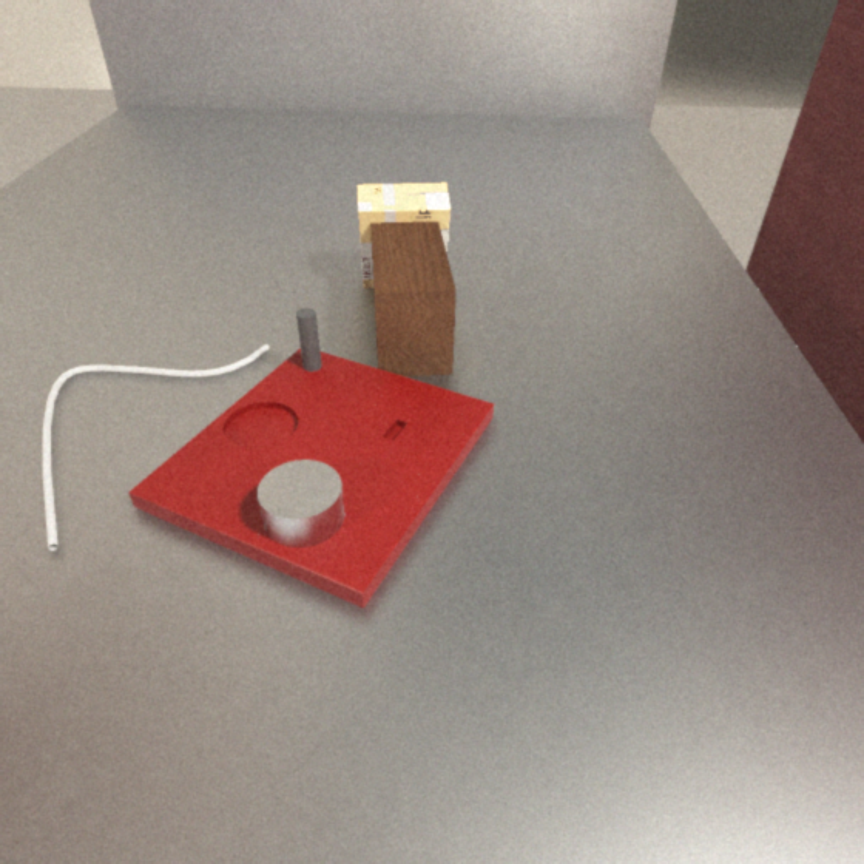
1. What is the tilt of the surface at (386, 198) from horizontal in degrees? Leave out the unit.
16
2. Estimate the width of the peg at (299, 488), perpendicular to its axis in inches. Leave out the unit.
1.5
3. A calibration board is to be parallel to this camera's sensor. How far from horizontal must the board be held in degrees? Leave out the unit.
50
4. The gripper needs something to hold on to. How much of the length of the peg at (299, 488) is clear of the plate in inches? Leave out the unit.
0.8
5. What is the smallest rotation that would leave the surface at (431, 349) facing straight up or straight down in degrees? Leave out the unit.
90
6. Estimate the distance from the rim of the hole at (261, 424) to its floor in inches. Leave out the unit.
0.2
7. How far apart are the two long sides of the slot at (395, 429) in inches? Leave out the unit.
0.3
